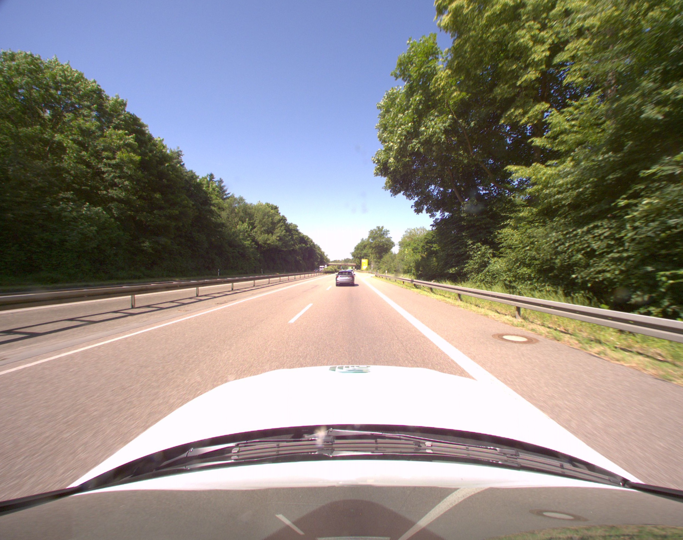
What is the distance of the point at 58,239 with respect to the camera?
2040cm

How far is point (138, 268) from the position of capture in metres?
28.9

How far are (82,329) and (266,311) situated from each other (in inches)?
192

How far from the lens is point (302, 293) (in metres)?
16.4

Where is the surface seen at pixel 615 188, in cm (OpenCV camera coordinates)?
(653, -192, 619)

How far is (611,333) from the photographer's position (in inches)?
227

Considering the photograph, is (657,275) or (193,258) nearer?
(657,275)

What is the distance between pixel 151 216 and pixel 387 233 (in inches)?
2074

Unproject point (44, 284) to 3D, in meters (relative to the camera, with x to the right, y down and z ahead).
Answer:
(-22.35, 1.18, 18.91)

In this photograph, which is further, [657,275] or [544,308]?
[544,308]

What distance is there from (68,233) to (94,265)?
3.60 m

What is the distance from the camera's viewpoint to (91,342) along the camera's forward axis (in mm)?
5615

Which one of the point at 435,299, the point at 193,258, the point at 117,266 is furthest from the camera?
the point at 193,258

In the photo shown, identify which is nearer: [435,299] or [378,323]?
[378,323]

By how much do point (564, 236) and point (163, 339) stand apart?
34.7 feet

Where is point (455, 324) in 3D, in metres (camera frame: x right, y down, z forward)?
(2.96, 1.51, 6.94)

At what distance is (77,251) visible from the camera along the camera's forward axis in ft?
72.2

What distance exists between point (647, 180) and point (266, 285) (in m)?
22.8

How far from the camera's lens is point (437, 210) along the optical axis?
18.3 meters

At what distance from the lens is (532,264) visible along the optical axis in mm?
8978

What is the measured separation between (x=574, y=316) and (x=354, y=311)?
6011mm

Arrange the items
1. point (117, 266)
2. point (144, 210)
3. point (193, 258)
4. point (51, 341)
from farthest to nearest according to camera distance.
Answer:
point (193, 258)
point (144, 210)
point (117, 266)
point (51, 341)

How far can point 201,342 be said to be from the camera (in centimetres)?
555
